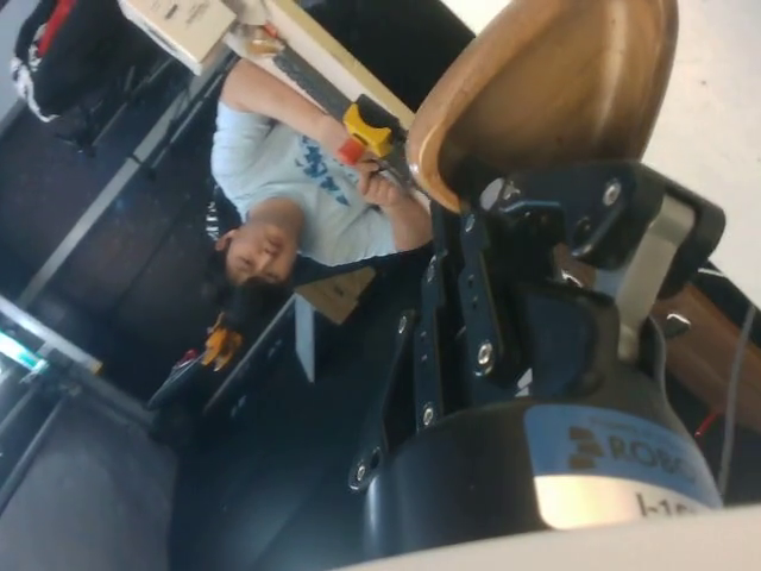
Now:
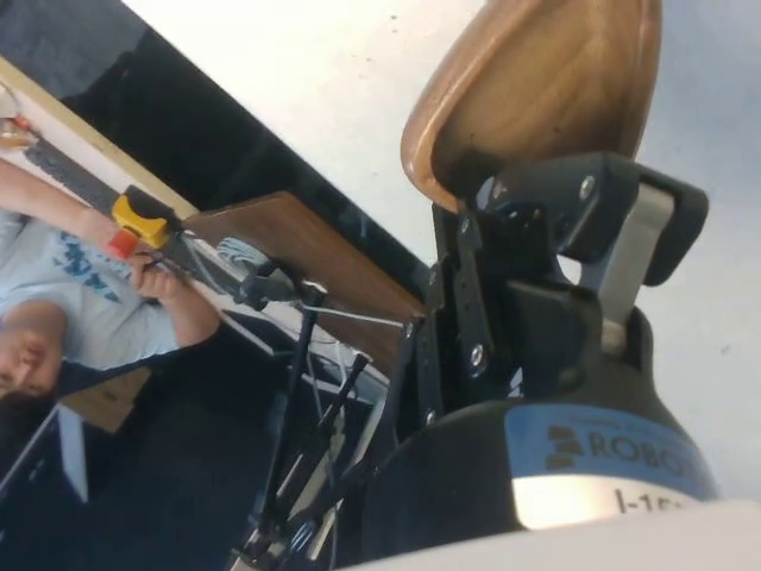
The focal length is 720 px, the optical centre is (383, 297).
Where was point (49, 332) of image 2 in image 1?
[288, 227]
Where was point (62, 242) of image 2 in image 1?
[303, 145]
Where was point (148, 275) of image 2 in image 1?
[373, 182]
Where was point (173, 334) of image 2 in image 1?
[392, 239]
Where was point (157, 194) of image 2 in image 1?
[385, 104]
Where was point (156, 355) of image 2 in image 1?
[376, 256]
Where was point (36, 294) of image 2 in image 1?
[278, 192]
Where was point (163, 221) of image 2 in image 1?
[388, 131]
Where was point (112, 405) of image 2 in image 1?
[340, 299]
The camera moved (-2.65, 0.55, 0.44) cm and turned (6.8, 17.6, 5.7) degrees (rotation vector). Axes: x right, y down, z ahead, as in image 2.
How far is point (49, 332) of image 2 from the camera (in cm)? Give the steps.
Same point in image 1: (288, 227)
Lens distortion: small
Corrected for the turn = (288, 227) rotated by (-6.8, -17.6, -5.7) degrees = (44, 333)
Disparity in x = 44 - 49 = -5 px, too small to triangulate
Depth: about 154.3 cm
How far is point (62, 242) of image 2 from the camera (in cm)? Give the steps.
Same point in image 1: (303, 145)
Lens distortion: small
Corrected for the turn = (303, 145) rotated by (-6.8, -17.6, -5.7) degrees = (55, 244)
Disparity in x = 55 - 62 = -7 px, too small to triangulate
Depth: about 159.8 cm
